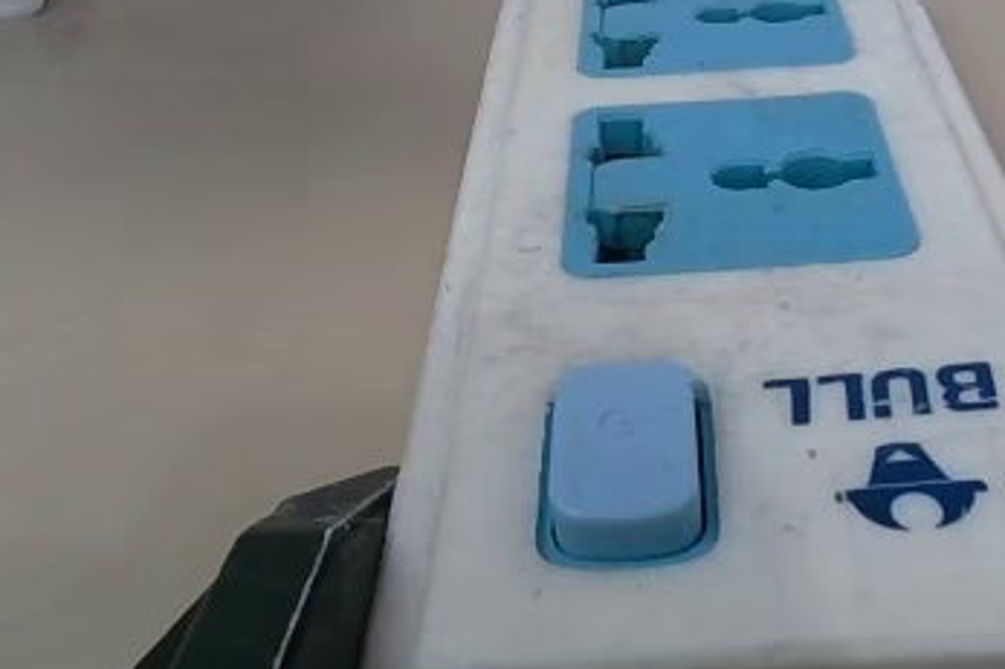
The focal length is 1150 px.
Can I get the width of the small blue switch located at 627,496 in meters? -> 0.011 m
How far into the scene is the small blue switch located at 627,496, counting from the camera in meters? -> 0.078 m
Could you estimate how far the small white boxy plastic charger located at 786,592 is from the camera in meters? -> 0.075 m
